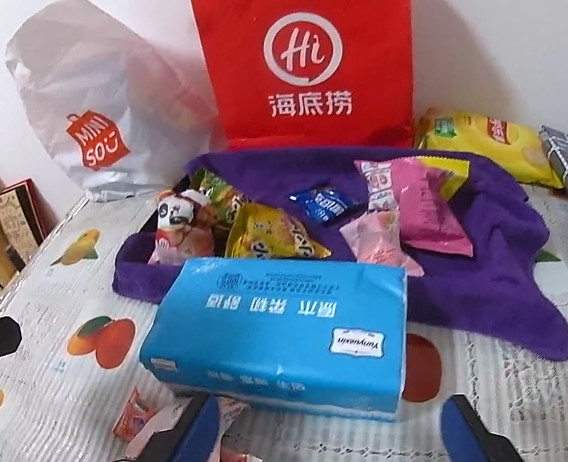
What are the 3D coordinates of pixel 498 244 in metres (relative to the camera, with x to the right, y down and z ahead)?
(0.163, 0.004, 0.242)

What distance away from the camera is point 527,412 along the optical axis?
168 millimetres

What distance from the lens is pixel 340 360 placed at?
0.169 m

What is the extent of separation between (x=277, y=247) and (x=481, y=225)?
173mm

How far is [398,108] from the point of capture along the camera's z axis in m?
0.360

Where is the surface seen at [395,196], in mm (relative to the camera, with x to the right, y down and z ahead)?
(90, -31, 286)

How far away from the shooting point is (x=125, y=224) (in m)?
0.434

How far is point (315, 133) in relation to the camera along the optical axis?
41.0 cm

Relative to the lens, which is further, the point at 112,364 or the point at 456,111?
the point at 456,111

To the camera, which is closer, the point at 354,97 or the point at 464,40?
the point at 354,97

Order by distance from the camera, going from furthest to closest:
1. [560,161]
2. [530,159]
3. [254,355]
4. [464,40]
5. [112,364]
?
[464,40] > [530,159] > [560,161] > [112,364] > [254,355]

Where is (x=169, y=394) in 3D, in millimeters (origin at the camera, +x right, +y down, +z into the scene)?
(-86, 113, 233)

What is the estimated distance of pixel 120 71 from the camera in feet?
1.223

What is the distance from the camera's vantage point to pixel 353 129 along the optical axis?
390 mm

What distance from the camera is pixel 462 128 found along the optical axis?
390 millimetres

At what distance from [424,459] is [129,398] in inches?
7.97

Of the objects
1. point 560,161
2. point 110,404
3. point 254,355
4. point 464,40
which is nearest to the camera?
point 254,355

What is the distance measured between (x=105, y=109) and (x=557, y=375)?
52.3cm

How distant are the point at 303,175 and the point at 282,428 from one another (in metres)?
0.290

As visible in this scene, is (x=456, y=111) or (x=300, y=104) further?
(x=456, y=111)

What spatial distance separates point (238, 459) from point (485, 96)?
0.517 meters

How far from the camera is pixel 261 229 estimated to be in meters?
0.284

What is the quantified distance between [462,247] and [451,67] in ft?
0.975
